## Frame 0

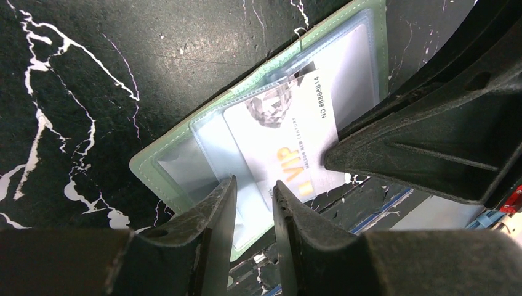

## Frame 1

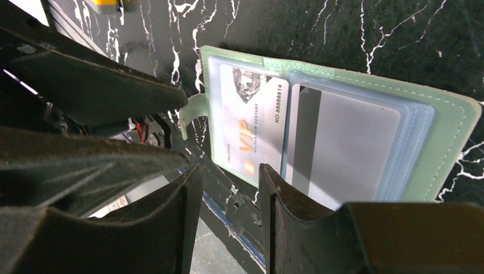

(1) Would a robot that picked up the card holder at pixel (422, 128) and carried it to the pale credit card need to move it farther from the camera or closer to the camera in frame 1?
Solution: farther
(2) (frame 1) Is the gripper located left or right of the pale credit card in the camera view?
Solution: left
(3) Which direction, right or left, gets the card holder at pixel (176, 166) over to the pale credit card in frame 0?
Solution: right
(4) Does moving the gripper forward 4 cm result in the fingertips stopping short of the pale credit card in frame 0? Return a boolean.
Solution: false
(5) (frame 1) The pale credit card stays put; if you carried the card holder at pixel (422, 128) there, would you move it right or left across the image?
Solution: left
